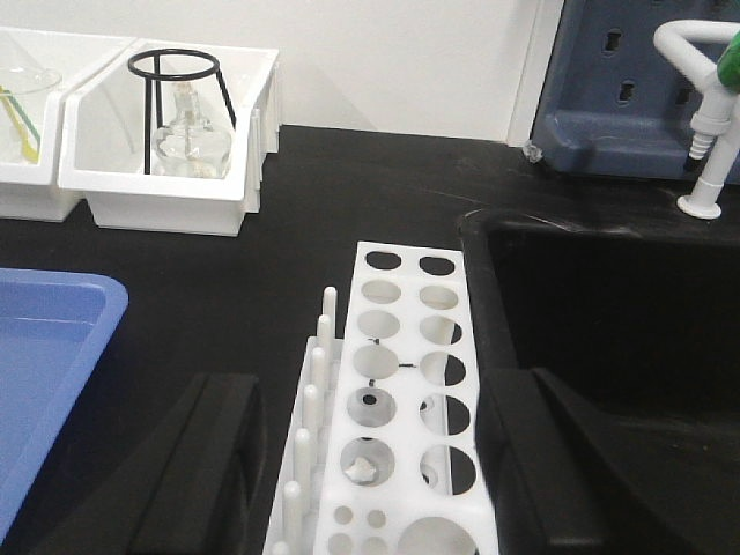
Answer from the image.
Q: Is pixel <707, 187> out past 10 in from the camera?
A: yep
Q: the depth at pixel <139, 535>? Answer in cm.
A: 7.3 cm
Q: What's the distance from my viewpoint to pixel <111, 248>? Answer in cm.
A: 51.0 cm
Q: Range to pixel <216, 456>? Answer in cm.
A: 8.8 cm
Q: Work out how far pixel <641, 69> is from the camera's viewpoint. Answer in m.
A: 0.674 m
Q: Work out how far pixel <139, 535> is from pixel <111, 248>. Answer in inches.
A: 19.0 in
